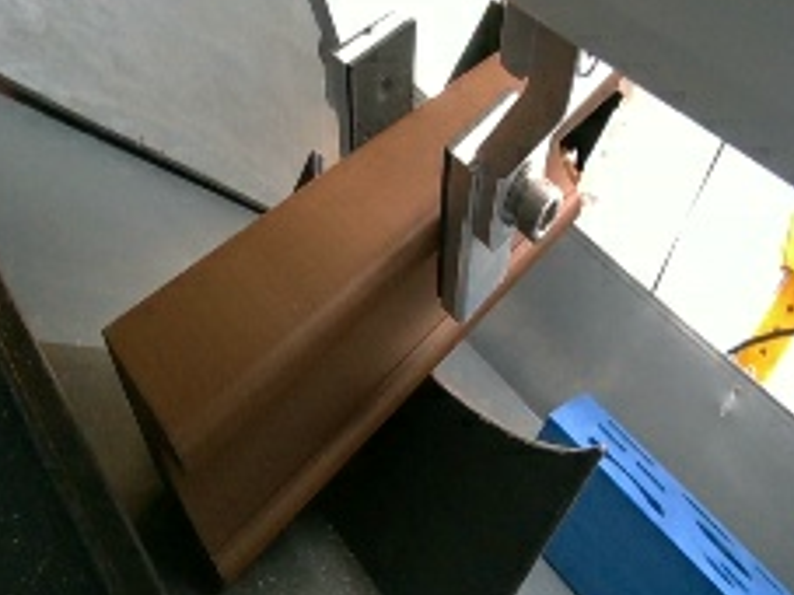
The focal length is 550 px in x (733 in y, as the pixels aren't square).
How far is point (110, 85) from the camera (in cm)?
31.1
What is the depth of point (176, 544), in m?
0.13
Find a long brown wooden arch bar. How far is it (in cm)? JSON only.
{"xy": [253, 376], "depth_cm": 9.3}
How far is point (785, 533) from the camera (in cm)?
47.2
